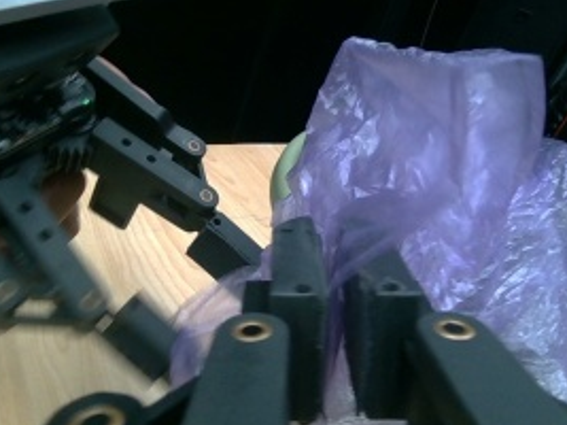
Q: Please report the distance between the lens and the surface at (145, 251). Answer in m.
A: Around 0.418 meters.
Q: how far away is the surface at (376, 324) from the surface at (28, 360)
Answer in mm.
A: About 304 millimeters.
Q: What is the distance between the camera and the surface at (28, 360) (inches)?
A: Looks like 12.0 inches.
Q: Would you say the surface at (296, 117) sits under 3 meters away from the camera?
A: yes
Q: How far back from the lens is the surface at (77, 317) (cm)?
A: It's about 12.9 centimeters away.
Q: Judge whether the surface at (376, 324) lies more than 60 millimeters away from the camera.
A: yes
